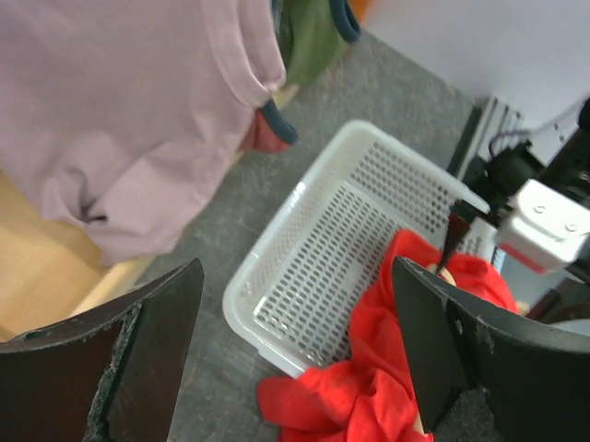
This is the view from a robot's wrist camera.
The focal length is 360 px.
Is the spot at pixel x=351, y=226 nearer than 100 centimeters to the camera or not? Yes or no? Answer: Yes
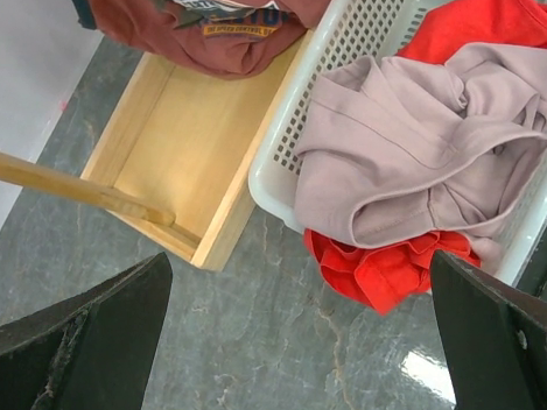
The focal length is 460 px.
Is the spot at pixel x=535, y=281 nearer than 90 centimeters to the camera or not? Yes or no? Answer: Yes
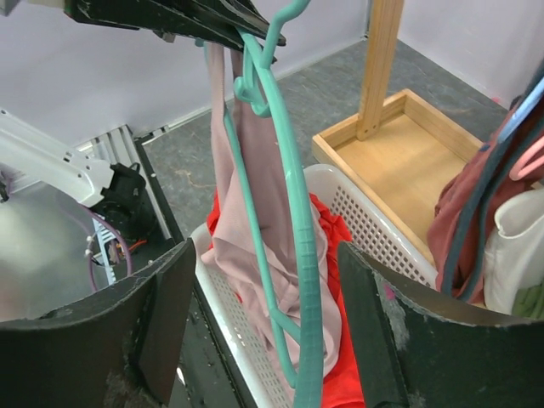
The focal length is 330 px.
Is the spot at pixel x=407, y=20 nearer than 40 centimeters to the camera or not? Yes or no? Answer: No
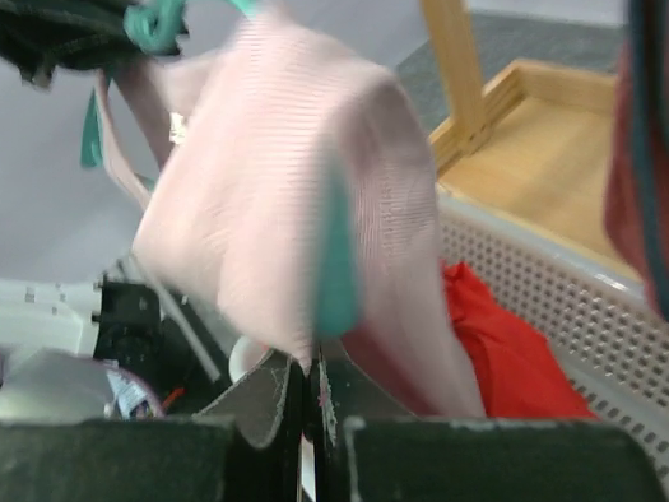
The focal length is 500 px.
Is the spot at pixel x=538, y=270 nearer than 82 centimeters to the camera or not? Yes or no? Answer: Yes
